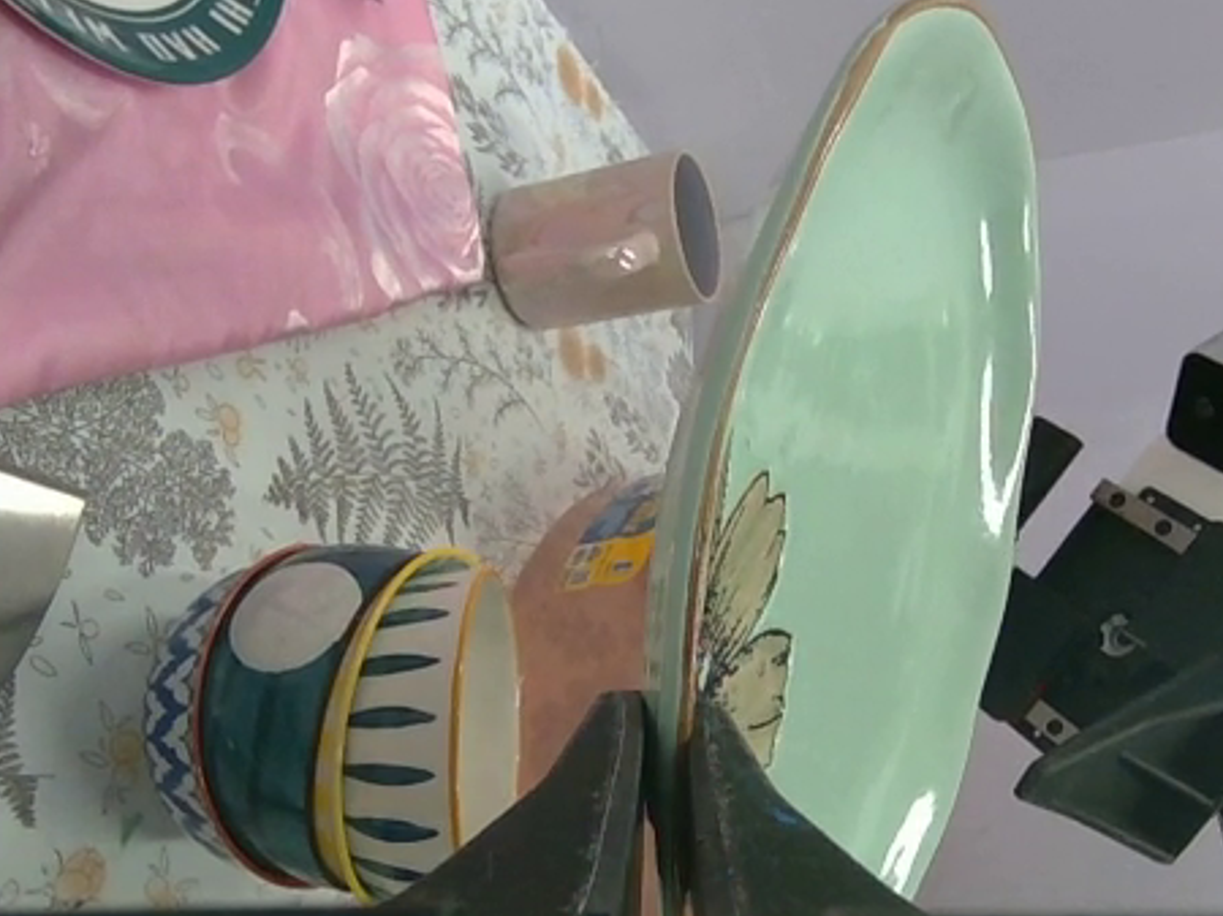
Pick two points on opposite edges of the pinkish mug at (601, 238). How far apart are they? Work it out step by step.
Actual size ≈ 8.2 cm
Endpoints: (590, 171), (616, 318)
Size in the image = √((616 - 590)² + (318 - 171)²) = 149 px
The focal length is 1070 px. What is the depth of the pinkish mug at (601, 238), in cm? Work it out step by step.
Distance = focal length × actual size / size in the image = 1070 × 8.2 / 149 = 58.9 cm
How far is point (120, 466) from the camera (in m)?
0.36
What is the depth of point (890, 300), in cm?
18.3
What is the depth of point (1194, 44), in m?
0.79
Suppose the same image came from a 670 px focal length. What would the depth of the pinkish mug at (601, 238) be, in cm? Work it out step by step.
Distance = focal length × actual size / size in the image = 670 × 8.2 / 149 = 36.9 cm
